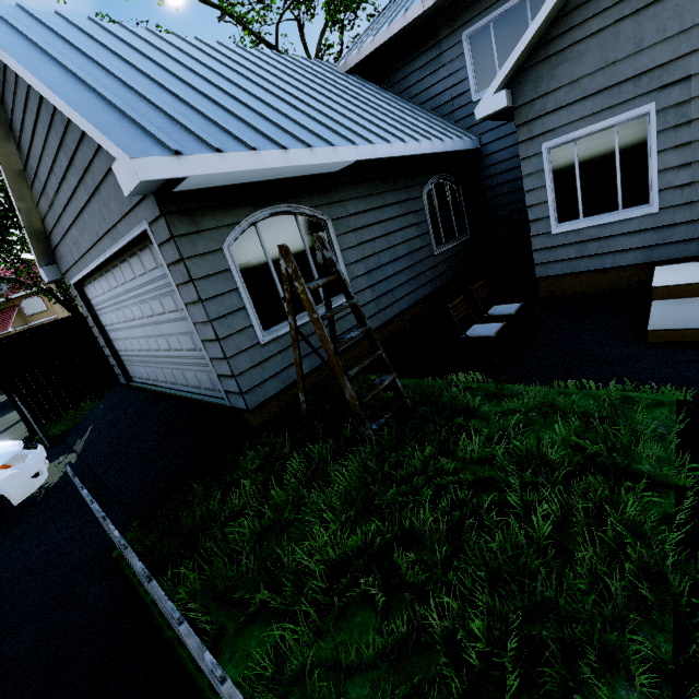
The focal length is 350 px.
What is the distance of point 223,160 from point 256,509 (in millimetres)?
3653

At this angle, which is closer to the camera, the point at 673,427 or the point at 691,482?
the point at 691,482

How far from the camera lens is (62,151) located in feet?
16.0

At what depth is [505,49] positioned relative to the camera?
301 inches

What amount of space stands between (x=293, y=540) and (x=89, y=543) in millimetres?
2637

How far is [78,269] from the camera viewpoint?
685 centimetres

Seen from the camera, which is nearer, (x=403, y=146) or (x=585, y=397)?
(x=585, y=397)

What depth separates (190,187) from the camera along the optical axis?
3961 millimetres

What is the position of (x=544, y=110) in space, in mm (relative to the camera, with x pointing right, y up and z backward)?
(2955, 3617, -5297)

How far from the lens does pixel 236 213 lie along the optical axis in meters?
4.43

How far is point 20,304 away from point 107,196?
42182 millimetres

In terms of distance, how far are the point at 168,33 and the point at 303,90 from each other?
10.0ft

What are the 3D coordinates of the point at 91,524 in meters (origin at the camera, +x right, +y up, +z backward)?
(-3.12, -2.12, -4.23)

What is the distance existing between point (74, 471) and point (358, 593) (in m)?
5.88

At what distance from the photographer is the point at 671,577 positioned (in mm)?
1804

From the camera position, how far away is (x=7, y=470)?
15.8ft

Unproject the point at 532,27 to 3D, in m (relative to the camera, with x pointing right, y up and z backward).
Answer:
(2.51, 4.41, -4.80)

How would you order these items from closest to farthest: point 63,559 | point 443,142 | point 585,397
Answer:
point 585,397, point 63,559, point 443,142

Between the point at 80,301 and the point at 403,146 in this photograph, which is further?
the point at 80,301

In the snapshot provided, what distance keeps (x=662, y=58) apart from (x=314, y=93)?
17.8 feet

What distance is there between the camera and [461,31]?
7949 millimetres

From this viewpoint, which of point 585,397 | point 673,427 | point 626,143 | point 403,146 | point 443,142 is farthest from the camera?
point 443,142

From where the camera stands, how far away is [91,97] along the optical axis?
3.78 m
